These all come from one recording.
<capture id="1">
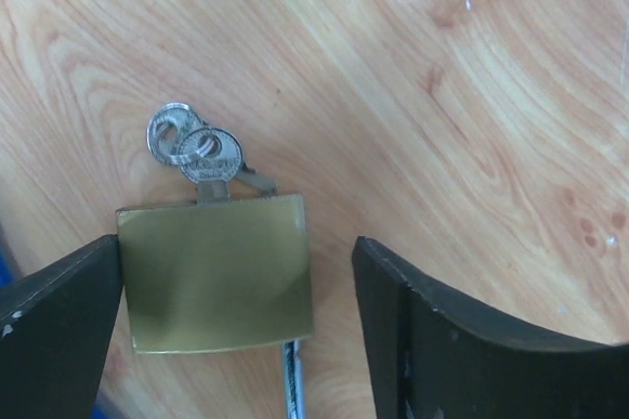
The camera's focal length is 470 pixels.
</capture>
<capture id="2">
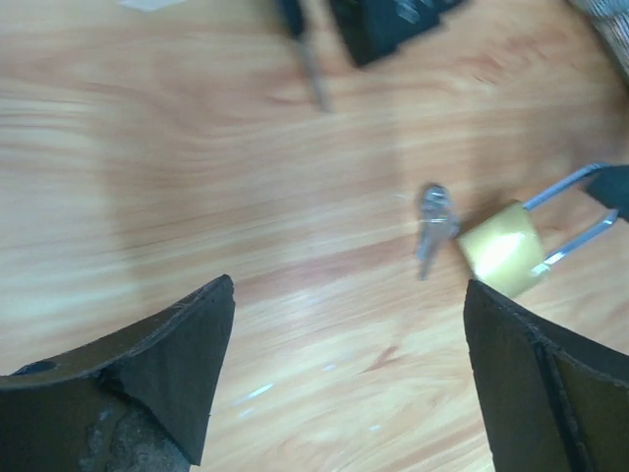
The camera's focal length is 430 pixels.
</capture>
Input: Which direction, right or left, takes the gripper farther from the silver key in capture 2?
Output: left
